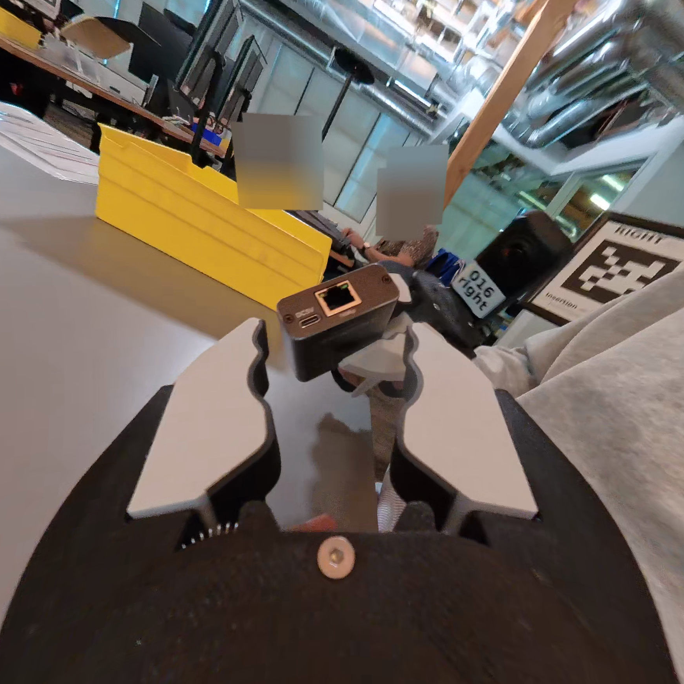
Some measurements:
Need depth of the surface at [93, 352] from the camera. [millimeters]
In camera coordinates, the surface at [93, 352] has a depth of 211 mm.

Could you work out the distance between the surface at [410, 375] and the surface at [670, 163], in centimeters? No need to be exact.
The estimated distance from the surface at [670, 163] to the surface at [410, 375] is 354 cm.

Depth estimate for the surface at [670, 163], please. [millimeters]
From where the picture was taken, the surface at [670, 163] is about 2335 mm away.

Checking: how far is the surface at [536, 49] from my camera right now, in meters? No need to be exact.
The surface at [536, 49] appears at a camera distance of 2.29 m.

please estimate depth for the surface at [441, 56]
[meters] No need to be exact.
From where the picture was taken, the surface at [441, 56] is about 3.62 m away.

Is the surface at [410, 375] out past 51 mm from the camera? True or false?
True

